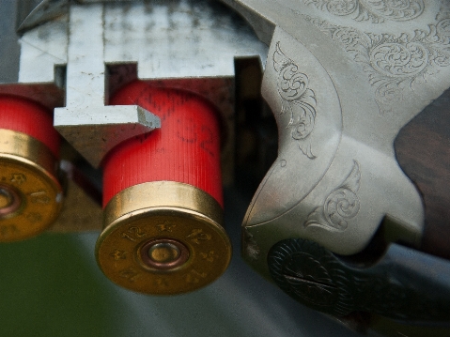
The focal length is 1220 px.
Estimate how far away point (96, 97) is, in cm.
20.9
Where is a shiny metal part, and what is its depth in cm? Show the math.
Pixel: (162, 238)
Edge pixels: (98, 238), (229, 240)
Span in pixels = √((229 - 98)² + (240 - 238)²) = 131 px
True span ≈ 2.2 cm
Distance from the camera = focal length × true span / span in pixels = 1220 × 2.2 / 131 = 20.5 cm
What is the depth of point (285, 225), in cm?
19.8
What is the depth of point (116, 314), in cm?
26.3
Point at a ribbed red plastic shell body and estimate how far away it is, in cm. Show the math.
Pixel: (166, 144)
Edge pixels: (103, 163), (219, 128)
Span in pixels = √((219 - 103)² + (163 - 128)²) = 121 px
True span ≈ 2.1 cm
Distance from the camera = focal length × true span / span in pixels = 1220 × 2.1 / 121 = 21.2 cm
